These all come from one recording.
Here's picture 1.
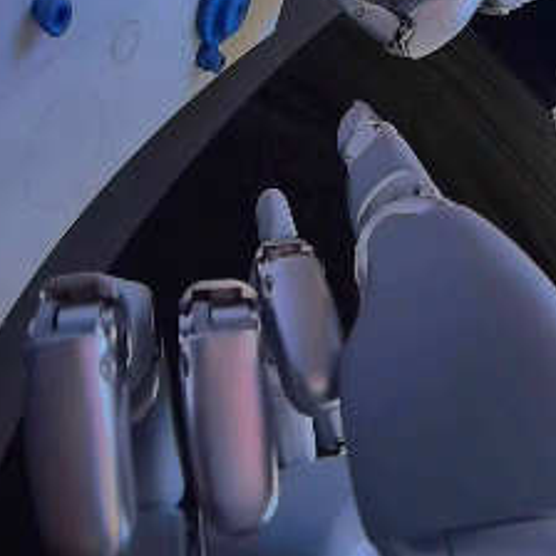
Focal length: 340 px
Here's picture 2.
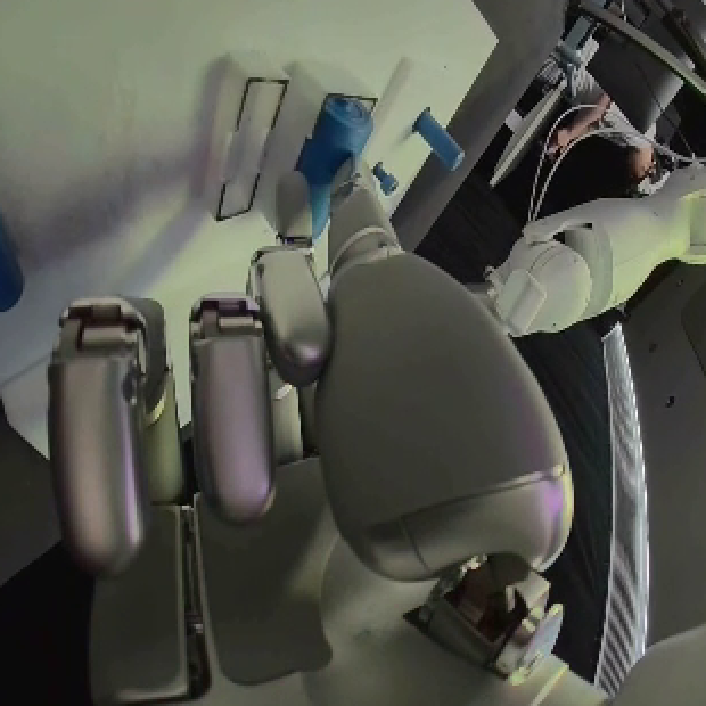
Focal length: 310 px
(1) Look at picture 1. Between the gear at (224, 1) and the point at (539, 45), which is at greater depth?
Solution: The point at (539, 45)
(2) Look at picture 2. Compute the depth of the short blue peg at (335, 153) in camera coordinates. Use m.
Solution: 0.114 m
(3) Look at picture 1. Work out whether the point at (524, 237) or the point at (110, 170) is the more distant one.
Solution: The point at (524, 237)
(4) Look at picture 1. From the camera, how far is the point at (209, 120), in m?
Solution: 0.385 m
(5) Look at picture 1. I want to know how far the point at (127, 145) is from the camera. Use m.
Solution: 0.249 m
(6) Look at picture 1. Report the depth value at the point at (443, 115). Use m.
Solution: 1.218 m
